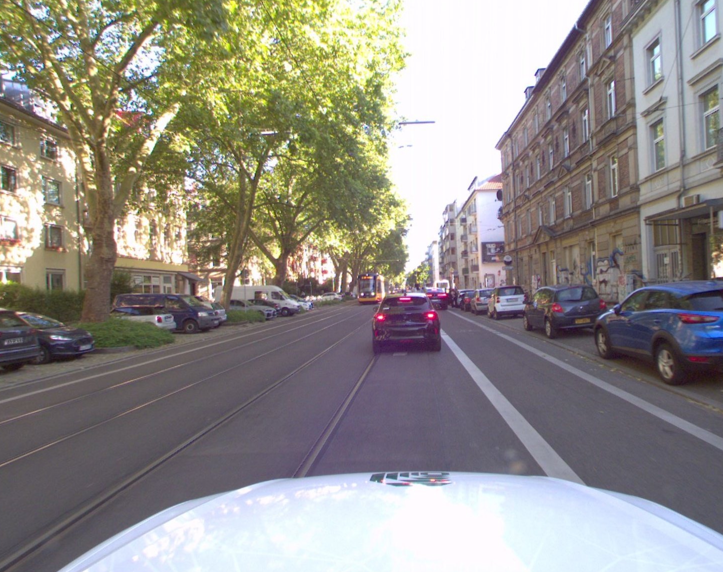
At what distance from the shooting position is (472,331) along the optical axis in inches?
661

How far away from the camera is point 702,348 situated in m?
6.60

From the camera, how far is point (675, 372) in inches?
271

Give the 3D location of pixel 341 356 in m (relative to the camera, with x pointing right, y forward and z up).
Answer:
(-0.43, 11.60, -1.65)

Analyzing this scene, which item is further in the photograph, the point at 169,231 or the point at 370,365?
the point at 169,231

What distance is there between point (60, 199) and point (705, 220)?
117 feet

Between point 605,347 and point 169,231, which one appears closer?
point 605,347

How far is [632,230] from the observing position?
67.2ft

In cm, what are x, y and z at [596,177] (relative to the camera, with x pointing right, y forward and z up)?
(1236, 2437, 561)

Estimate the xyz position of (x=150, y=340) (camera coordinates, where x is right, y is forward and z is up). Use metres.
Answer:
(-7.34, 17.82, -1.91)

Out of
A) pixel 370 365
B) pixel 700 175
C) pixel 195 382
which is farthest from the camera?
pixel 700 175

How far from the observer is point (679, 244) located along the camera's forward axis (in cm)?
1698

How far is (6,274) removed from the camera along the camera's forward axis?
29749 mm

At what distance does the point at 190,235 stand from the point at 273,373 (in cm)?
5422

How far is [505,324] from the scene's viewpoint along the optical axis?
1897cm

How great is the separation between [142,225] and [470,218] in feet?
151

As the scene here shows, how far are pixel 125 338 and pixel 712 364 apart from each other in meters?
16.7

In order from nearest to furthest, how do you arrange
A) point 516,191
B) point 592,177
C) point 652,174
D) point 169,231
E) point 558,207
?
1. point 652,174
2. point 592,177
3. point 558,207
4. point 516,191
5. point 169,231

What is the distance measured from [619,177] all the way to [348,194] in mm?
15060

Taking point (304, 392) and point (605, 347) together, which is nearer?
point (304, 392)

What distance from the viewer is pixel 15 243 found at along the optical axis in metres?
29.0

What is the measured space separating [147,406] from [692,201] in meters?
17.3

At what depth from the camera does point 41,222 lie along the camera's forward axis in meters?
31.1
